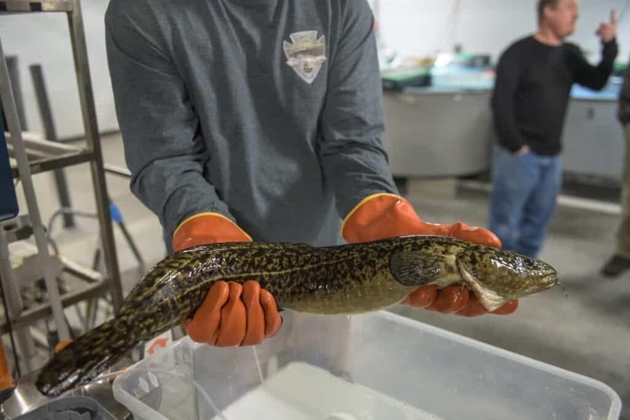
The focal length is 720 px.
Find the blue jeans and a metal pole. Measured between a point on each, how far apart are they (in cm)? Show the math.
Blue jeans: pixel (523, 198), depth ≈ 359.9 cm
Metal pole: pixel (52, 138), depth ≈ 377.3 cm
Offset in the image plane ≈ 244.4 cm
Depth offset = 377.3 - 359.9 = 17.4 cm
Distance = √(offset in the image plane² + depth offset²) = √(244.4² + 17.4²) = 245.0 cm
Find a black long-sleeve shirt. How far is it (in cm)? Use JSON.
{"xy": [541, 91], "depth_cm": 348.5}
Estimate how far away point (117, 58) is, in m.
2.017
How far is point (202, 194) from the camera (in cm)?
202.5
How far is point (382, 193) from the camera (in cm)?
210.4
